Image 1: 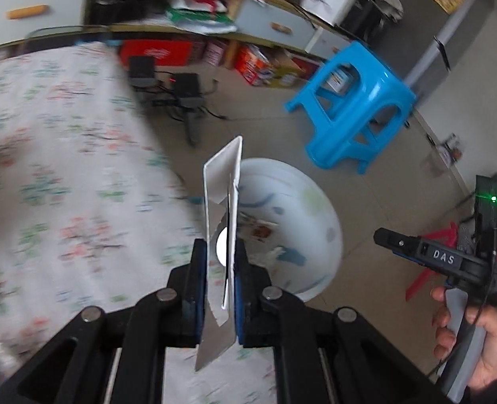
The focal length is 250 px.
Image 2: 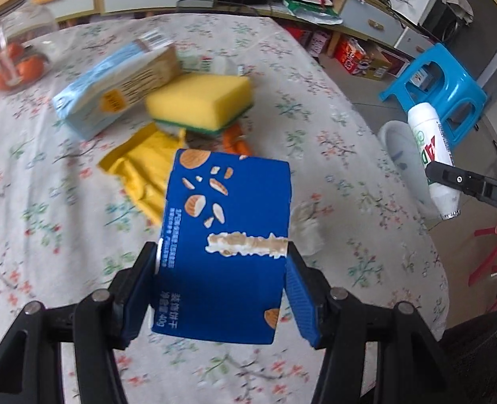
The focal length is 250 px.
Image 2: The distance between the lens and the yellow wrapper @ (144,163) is seven inches.
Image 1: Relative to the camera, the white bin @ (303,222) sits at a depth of fifteen inches.
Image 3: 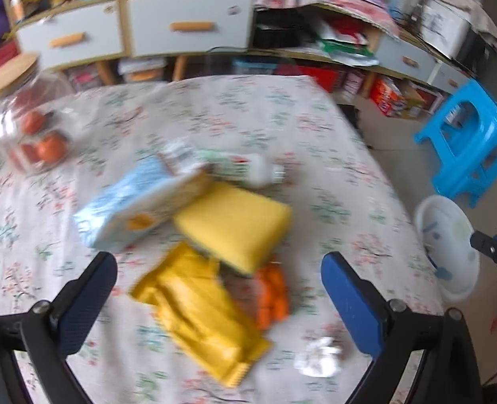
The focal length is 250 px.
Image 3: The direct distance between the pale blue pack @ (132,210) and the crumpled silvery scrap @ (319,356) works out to eight inches.
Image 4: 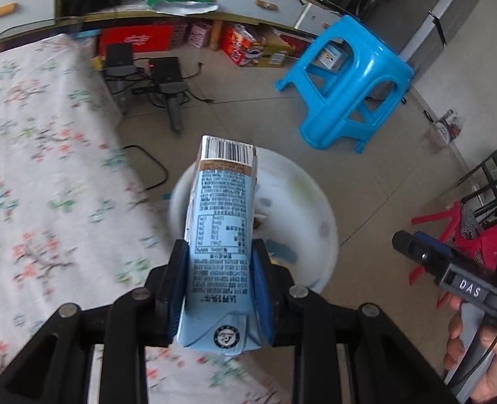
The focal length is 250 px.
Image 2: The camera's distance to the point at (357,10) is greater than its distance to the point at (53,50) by twenty-one inches.
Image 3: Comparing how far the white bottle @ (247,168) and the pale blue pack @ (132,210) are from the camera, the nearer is the pale blue pack.
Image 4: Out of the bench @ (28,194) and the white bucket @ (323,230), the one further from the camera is the white bucket.
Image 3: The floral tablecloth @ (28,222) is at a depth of seven inches.
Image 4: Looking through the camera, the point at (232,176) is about five inches away.
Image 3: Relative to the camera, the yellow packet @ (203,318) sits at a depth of seven inches.
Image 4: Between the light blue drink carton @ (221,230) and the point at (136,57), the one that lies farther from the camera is the point at (136,57).
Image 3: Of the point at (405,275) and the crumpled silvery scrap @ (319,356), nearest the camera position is the crumpled silvery scrap @ (319,356).
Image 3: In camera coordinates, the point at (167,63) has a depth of twenty-eight inches.
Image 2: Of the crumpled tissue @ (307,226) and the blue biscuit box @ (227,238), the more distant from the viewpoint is the crumpled tissue.
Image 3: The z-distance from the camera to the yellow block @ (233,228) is seven inches.
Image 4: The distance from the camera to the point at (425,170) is fifty-six inches.
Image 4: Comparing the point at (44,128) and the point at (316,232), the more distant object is the point at (316,232).
